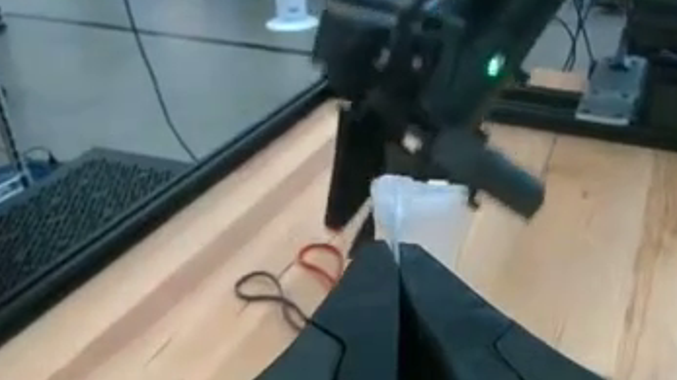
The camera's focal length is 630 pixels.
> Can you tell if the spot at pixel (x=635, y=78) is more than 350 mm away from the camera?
yes
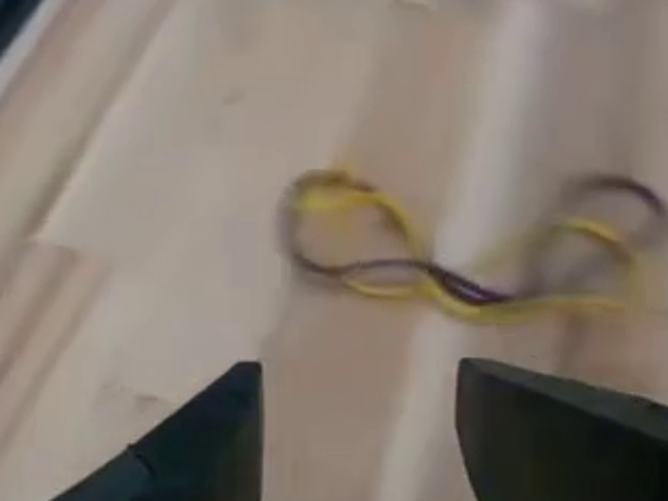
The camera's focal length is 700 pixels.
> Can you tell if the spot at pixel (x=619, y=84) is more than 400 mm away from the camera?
no
